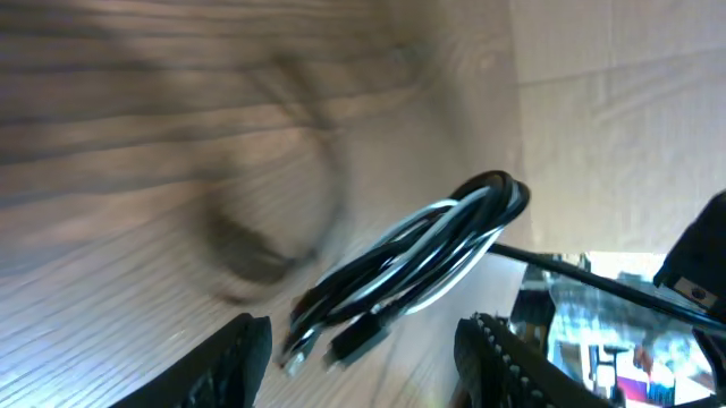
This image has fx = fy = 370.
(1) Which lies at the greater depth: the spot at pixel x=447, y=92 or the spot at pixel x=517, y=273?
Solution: The spot at pixel x=517, y=273.
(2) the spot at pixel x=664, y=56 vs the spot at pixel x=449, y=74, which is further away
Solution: The spot at pixel x=664, y=56.
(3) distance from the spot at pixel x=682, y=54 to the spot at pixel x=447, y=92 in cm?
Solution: 50.8 cm.
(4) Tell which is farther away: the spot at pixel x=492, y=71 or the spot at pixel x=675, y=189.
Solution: The spot at pixel x=675, y=189.
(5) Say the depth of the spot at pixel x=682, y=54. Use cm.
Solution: 63.6 cm.
